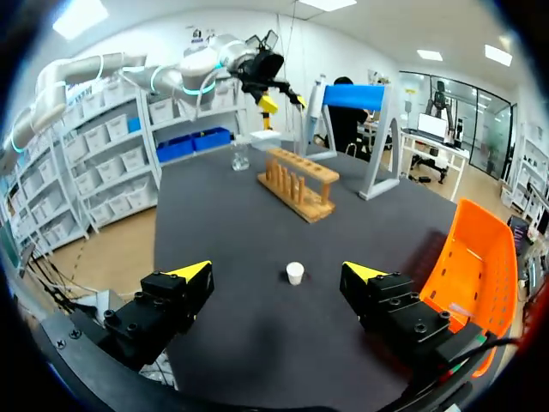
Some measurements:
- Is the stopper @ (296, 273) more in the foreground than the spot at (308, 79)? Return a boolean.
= true
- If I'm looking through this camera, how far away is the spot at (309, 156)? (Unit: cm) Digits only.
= 62.4
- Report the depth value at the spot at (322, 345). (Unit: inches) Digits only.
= 5.8
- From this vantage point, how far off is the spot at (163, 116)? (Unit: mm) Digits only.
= 1486
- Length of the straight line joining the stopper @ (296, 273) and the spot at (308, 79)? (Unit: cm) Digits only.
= 326.8
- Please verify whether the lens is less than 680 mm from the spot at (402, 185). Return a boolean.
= true
